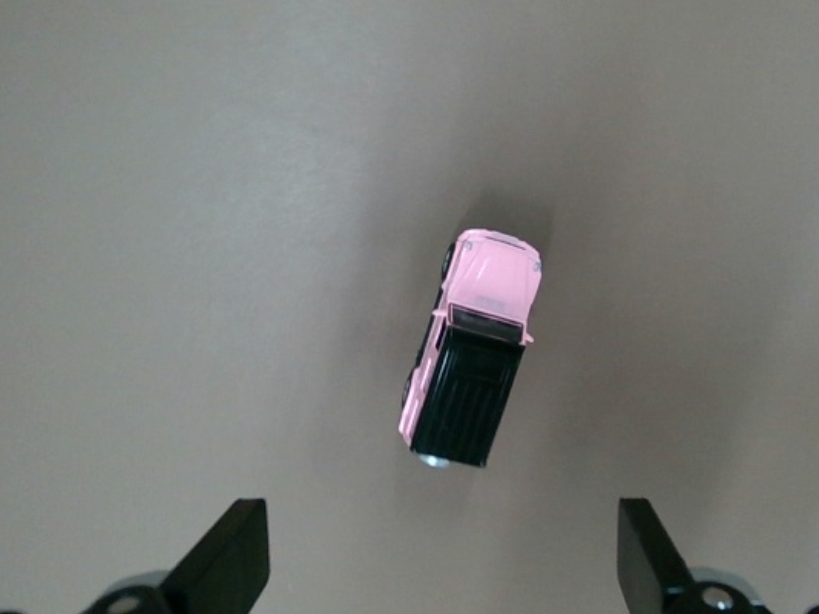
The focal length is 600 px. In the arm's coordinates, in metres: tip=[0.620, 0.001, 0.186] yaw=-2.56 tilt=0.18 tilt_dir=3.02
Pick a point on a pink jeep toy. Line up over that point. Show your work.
Pink jeep toy: pixel (457, 386)
Going straight down, the gripper lands at: (419, 325)
Gap right in the picture ~ 0.018 m
Gap up in the picture ~ -0.020 m
Picture right, in the arm's axes = (cos(yaw), sin(yaw)) = (cos(-2.56), sin(-2.56)) = (-0.836, -0.549)
Picture up, in the arm's axes = (-sin(yaw), cos(yaw)) = (0.549, -0.836)
Move = gap right * picture right + gap up * picture up = 0.018 * (-0.836, -0.549) + (-0.020) * (0.549, -0.836) = (-0.026, 0.007) m
Goal = tip + move = (0.620, 0.001) + (-0.026, 0.007) = (0.594, 0.008) m
Length of the move = sqrt((-0.026)**2 + 0.007**2) = 0.027 m
Lined up already (within 0.02 m)? 0.027 >= 0.02, so no
